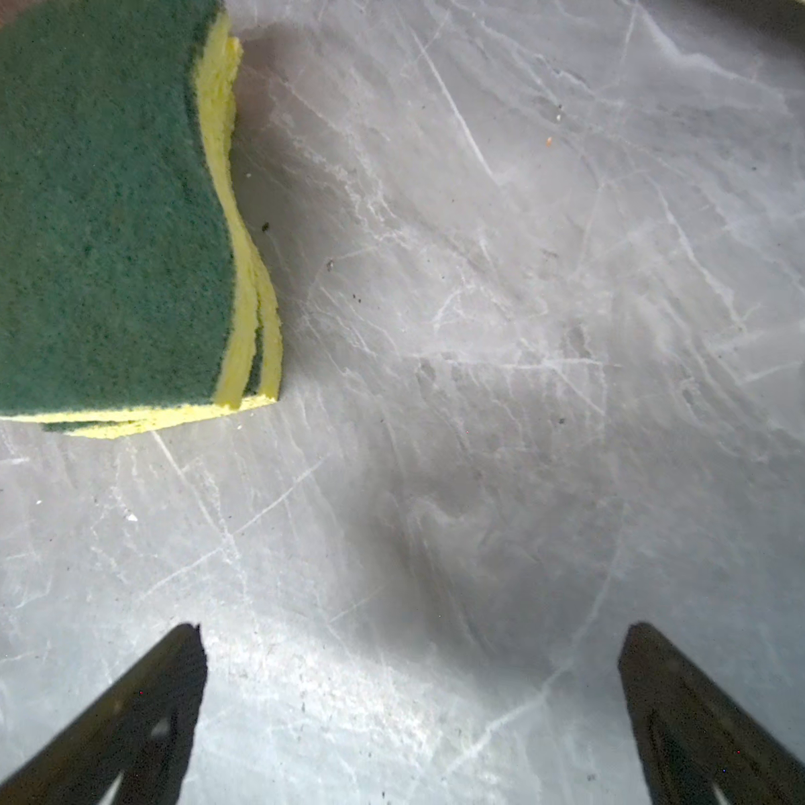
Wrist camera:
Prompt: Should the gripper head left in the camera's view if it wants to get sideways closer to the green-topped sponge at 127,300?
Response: yes

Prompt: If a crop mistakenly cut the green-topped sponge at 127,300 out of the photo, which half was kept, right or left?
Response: right

